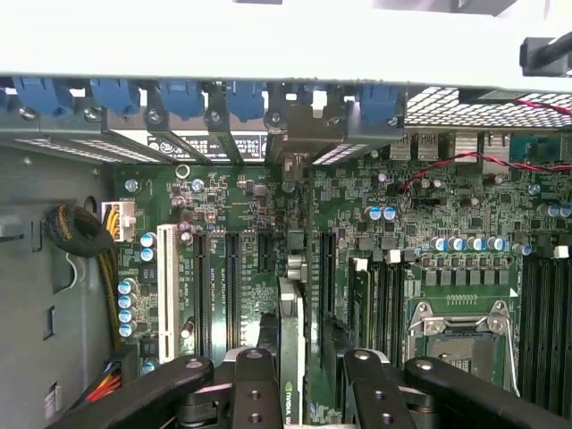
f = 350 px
Q1. Relative to the camera, is pixel (229, 268) nearer than pixel (275, 31)? Reply YES or NO.
A1. NO

Q2. How far off is pixel (419, 61) from pixel (229, 268) in centimeters? Just the number.
A2. 17.8

Q3. quick q: pixel (62, 84) under 4 cm from the cam? Reply YES or NO.
A3. NO

Q4. What's the camera's distance to pixel (419, 61) in centimeters? Just the number.
A4. 8.0

